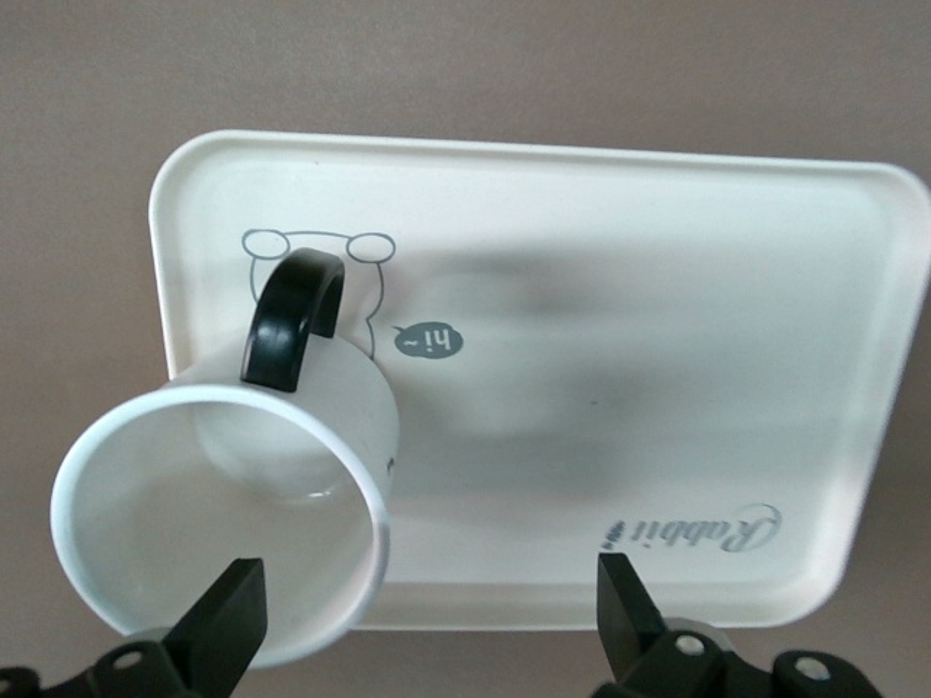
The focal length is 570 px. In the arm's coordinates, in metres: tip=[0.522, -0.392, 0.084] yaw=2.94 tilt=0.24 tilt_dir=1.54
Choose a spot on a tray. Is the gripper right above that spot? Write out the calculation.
Tray: pixel (642, 352)
Spot straight below the gripper: (437, 433)
Gap right in the image ≈ 0.089 m
Gap up in the image ≈ 0.034 m
Image right, in the arm's axes = (cos(yaw), sin(yaw)) = (cos(2.94), sin(2.94)) = (-0.980, 0.200)
Image up, in the arm's axes = (-sin(yaw), cos(yaw)) = (-0.200, -0.980)
Move = gap right * image right + gap up * image up = 0.089 * (-0.980, 0.200) + 0.034 * (-0.200, -0.980) = (-0.094, -0.016) m
Goal = tip + move = (0.522, -0.392) + (-0.094, -0.016) = (0.428, -0.408) m
Length of the move = sqrt((-0.094)^2 + (-0.016)^2) = 0.095 m
Lined up (within 0.02 m)? 0.095 >= 0.02, so no
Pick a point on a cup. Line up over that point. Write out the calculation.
Cup: pixel (256, 457)
Spot straight below the gripper: (437, 433)
Gap right in the image ≈ -0.079 m
Gap up in the image ≈ -0.008 m
Image right, in the arm's axes = (cos(yaw), sin(yaw)) = (cos(2.94), sin(2.94)) = (-0.980, 0.200)
Image up, in the arm's axes = (-sin(yaw), cos(yaw)) = (-0.200, -0.980)
Move = gap right * image right + gap up * image up = -0.079 * (-0.980, 0.200) + (-0.008) * (-0.200, -0.980) = (0.079, -0.008) m
Goal = tip + move = (0.522, -0.392) + (0.079, -0.008) = (0.601, -0.400) m
Length of the move = sqrt(0.079^2 + (-0.008)^2) = 0.079 m
Lined up already (within 0.02 m)? 0.079 >= 0.02, so no
